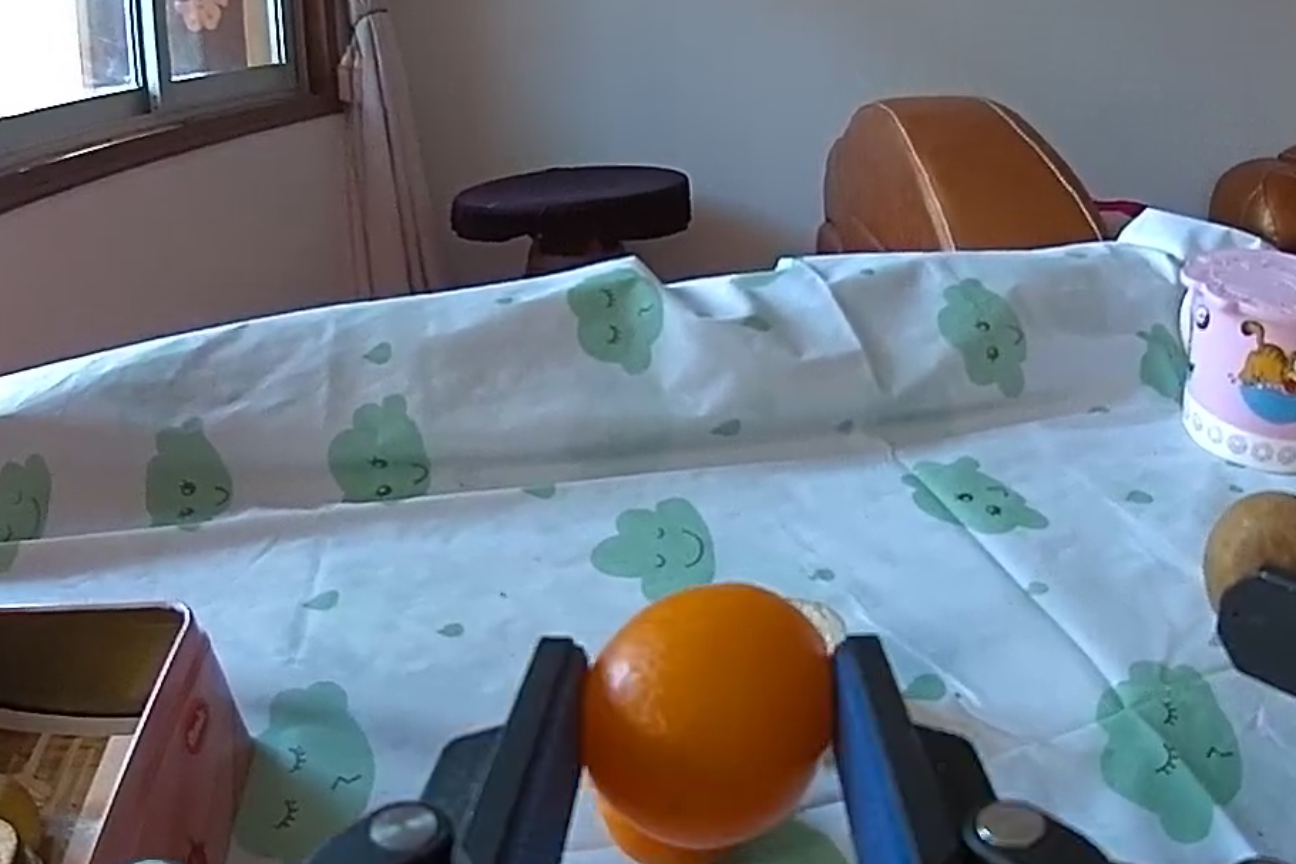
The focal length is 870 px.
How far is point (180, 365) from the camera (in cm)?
35.0
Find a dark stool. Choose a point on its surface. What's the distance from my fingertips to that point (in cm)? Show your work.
Where the fingertips would meet: at (705, 668), depth ≈ 13.1 cm
Dark stool: at (577, 215), depth ≈ 195.1 cm
Ahead = object depth − fingertip depth = 195.1 − 13.1 = 182.0 cm
Right of the fingertips ≈ -29.9 cm
Down from the fingertips ≈ -55.7 cm
Straight-line distance = √(ahead² + right² + down²) = √(182.0² + (-29.9)² + (-55.7)²) = 192.7 cm
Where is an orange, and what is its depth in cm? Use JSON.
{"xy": [712, 698], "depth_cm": 10.8}
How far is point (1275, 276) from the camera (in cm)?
34.9
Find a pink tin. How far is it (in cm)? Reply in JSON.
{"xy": [1273, 325], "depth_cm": 31.6}
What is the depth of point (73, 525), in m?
0.313
